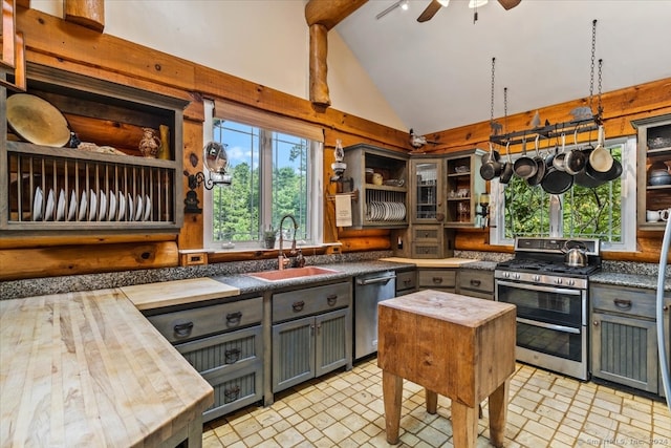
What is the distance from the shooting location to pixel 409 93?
13.0 ft

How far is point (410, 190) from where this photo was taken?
392 centimetres

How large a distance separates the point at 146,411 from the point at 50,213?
61.9 inches

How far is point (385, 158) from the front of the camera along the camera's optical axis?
3.92 m

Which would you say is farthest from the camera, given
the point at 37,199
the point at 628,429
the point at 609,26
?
the point at 609,26

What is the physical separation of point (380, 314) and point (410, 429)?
822 mm

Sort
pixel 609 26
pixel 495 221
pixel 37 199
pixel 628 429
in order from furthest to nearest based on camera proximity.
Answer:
1. pixel 495 221
2. pixel 609 26
3. pixel 628 429
4. pixel 37 199

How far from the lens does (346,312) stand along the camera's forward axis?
2.81 metres

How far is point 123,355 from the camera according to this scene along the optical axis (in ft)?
3.65

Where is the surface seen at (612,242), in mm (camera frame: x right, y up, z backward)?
(2690, -183, -3133)

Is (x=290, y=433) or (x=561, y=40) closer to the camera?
(x=290, y=433)

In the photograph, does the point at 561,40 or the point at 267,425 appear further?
the point at 561,40

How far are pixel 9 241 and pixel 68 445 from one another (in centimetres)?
184

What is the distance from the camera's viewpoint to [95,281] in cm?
211

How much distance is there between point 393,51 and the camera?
3562mm

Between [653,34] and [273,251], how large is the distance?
361 cm

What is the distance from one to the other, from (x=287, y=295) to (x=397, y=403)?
102 cm

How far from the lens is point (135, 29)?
7.53 feet

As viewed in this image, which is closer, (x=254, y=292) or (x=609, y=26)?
(x=254, y=292)

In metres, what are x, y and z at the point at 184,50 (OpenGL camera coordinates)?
(-1.19, 1.35, -2.53)

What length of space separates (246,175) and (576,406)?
3172 millimetres

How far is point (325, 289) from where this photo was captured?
104 inches

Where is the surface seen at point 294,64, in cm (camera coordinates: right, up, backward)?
(-41, 159, -322)
